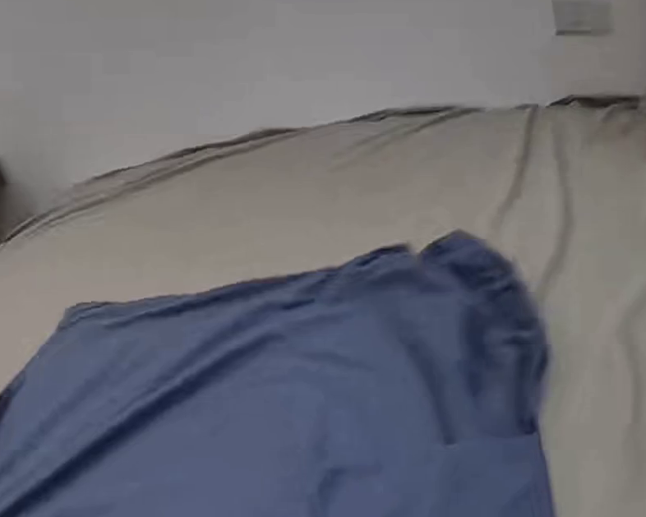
Q: Camera distance of the point at (29, 366)?
A: About 22.7 in.
Q: Find the distance between the point at (136, 407) and the camera.
A: About 17.9 in.
Q: depth check: the point at (551, 369) vs the point at (264, 39), which is farther
A: The point at (264, 39).
